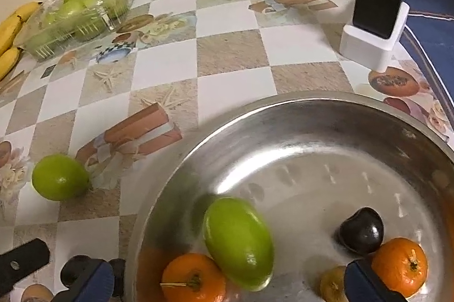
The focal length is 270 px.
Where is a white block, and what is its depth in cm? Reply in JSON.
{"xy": [361, 46], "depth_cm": 19.8}
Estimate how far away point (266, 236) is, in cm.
14.5
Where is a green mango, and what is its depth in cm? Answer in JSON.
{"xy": [239, 242], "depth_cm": 14.2}
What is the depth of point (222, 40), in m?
0.25
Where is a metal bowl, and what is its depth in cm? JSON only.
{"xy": [311, 157], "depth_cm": 18.5}
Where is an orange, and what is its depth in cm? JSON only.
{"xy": [192, 282], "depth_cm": 13.8}
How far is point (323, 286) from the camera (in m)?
0.14
